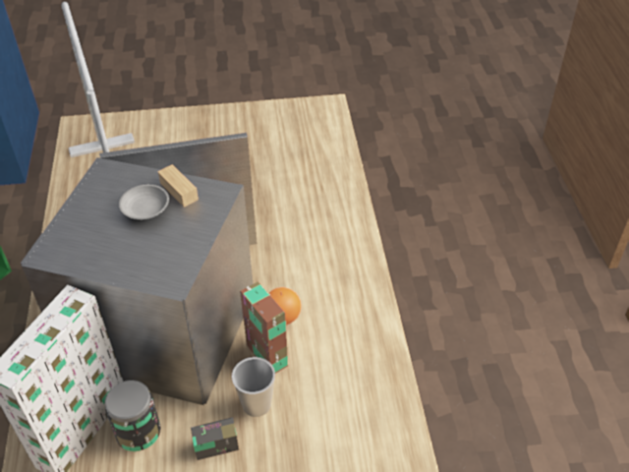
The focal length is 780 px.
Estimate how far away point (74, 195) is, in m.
1.401
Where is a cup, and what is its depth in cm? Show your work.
Pixel: (255, 381)
Opposite edges: (253, 358), (253, 416)
Apparent span = 416 - 358 = 58 px
Physical span ≈ 10.7 cm
Depth = focal length * physical span / apparent span = 780 * 10.7 / 58 = 143.9 cm
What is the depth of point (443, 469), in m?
2.245
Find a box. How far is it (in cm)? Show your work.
Pixel: (214, 439)
Opposite edges: (194, 443), (236, 433)
Apparent span = sqrt((236 - 194)^2 + (443 - 433)^2) = 43 px
Physical span ≈ 7.3 cm
Depth = focal length * physical span / apparent span = 780 * 7.3 / 43 = 132.4 cm
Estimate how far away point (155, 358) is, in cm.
137.9
